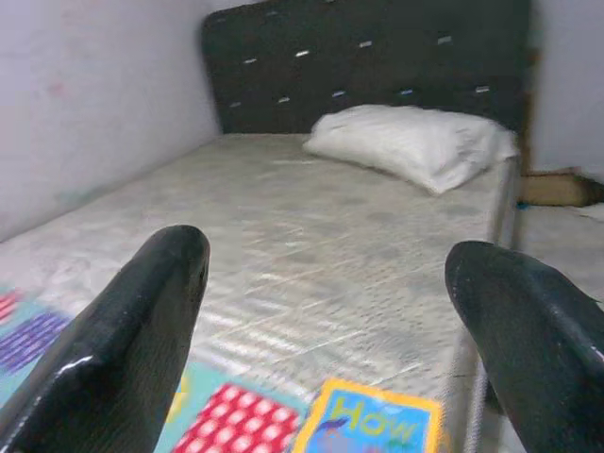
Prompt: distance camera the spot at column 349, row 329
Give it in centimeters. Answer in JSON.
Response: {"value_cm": 61.1}

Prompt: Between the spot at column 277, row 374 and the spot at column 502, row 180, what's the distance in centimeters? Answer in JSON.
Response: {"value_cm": 79.3}

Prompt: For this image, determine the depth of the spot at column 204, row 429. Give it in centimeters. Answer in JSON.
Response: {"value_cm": 48.9}

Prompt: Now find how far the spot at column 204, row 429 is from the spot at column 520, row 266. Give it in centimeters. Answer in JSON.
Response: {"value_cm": 51.5}

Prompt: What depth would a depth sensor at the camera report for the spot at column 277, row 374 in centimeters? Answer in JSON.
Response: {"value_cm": 55.4}

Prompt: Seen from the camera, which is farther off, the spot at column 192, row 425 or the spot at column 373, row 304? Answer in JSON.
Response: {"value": "spot at column 373, row 304"}

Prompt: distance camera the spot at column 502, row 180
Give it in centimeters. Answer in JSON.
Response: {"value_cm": 101.0}

